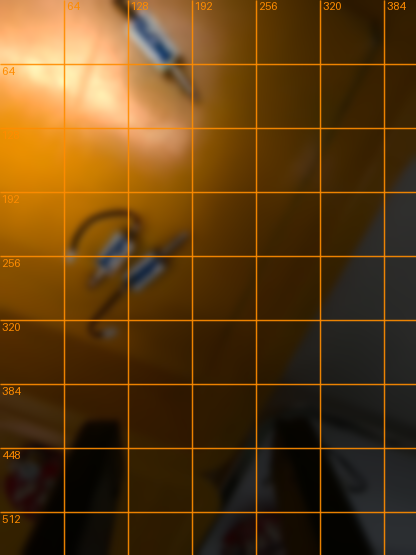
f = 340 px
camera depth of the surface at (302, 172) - 0.223 m
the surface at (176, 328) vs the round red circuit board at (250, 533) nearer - the surface at (176, 328)
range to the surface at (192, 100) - 0.210 m
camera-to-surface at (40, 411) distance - 0.201 m
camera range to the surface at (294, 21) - 0.198 m
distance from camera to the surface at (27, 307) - 0.252 m
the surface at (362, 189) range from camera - 0.161 m
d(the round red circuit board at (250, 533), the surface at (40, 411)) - 0.228 m
